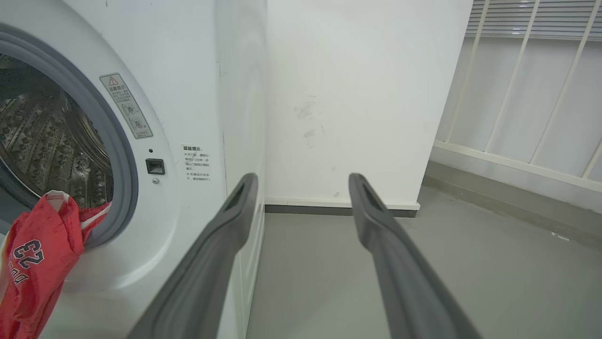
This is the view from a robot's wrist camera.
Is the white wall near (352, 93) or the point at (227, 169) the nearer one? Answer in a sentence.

The point at (227, 169) is closest.

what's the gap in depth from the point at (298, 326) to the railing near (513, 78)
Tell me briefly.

Estimated 590 millimeters.

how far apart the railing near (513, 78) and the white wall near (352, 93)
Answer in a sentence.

It's about 1019 millimeters.

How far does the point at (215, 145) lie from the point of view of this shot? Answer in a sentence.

The depth is 286 millimeters.

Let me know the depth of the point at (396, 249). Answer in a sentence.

The depth is 72 millimeters.

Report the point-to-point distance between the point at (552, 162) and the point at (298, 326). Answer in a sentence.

They're about 1568 millimeters apart.

